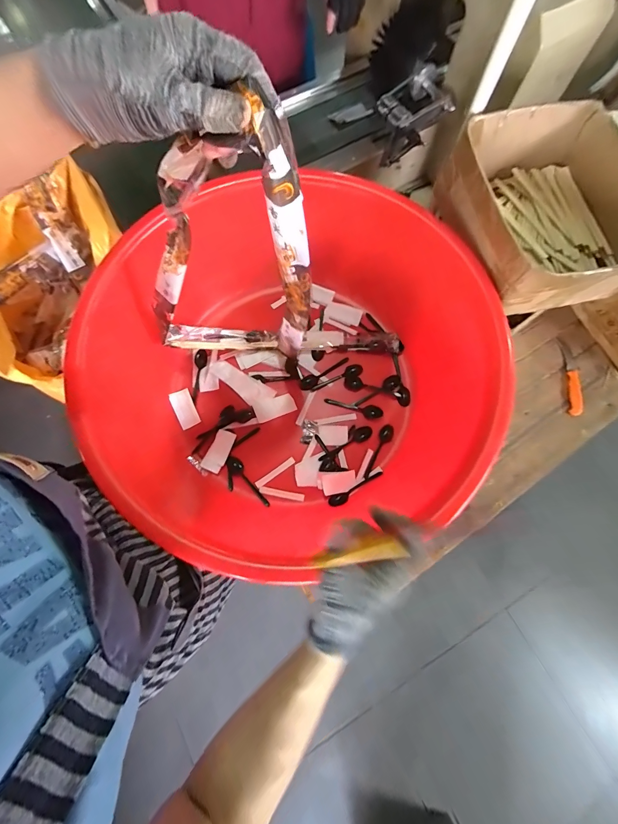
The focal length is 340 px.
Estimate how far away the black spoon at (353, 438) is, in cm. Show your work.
Edge pixels: (320, 459), (370, 427)
Physical size across the line of sight ≈ 12.3 cm
Apparent size = √((370 - 320)² + (459 - 427)²) = 59 px
Distance from the camera = focal length · physical size / apparent size = 340 · 12.3 / 59 = 70.9 cm
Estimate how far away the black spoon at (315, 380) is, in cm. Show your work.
Edge pixels: (299, 383), (349, 358)
Physical size across the line of sight ≈ 12.0 cm
Apparent size = √((349 - 299)² + (383 - 358)²) = 56 px
Distance from the camera = focal length · physical size / apparent size = 340 · 12.0 / 56 = 72.9 cm
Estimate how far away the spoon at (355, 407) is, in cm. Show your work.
Edge pixels: (325, 398), (380, 417)
Physical size across the line of sight ≈ 12.3 cm
Apparent size = √((380 - 325)² + (417 - 398)²) = 58 px
Distance from the camera = focal length · physical size / apparent size = 340 · 12.3 / 58 = 72.1 cm
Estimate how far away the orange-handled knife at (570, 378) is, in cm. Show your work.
Edge pixels: (565, 343), (575, 417)
Physical size across the line of sight ≈ 16.7 cm
Apparent size = √((575 - 565)² + (417 - 343)²) = 75 px
Distance from the camera = focal length · physical size / apparent size = 340 · 16.7 / 75 = 75.7 cm
